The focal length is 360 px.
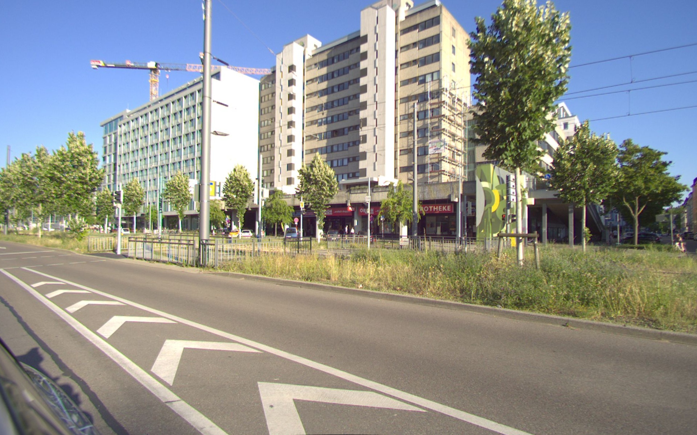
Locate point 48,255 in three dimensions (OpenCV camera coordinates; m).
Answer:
(-15.43, 2.01, 19.00)

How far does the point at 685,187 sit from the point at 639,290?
35.9 metres

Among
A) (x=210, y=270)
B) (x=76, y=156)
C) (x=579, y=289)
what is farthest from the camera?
(x=76, y=156)

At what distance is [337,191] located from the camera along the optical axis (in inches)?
1096

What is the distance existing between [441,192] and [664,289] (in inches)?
1387

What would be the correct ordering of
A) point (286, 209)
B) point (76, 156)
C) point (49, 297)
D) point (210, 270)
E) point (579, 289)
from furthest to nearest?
1. point (286, 209)
2. point (76, 156)
3. point (210, 270)
4. point (49, 297)
5. point (579, 289)

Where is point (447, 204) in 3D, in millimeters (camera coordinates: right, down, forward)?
(11876, -1249, 41417)

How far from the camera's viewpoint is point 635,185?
99.2ft

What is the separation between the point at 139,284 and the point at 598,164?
19.8 m

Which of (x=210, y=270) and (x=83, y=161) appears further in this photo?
(x=83, y=161)

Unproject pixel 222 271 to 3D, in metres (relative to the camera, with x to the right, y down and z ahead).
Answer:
(-3.73, 1.66, 11.22)

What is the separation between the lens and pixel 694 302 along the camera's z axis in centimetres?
557

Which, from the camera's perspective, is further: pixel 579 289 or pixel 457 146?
pixel 457 146

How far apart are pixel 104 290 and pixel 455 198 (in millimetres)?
35593

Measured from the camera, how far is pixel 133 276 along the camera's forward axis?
10518mm

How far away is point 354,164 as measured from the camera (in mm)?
64433

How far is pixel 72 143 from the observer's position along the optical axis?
2381cm

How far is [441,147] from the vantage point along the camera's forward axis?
5306cm

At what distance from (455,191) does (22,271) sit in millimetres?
35688

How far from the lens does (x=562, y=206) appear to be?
39785 mm

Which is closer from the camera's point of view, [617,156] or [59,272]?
[59,272]

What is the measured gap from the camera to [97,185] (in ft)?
81.2

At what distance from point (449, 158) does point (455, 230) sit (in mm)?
14909
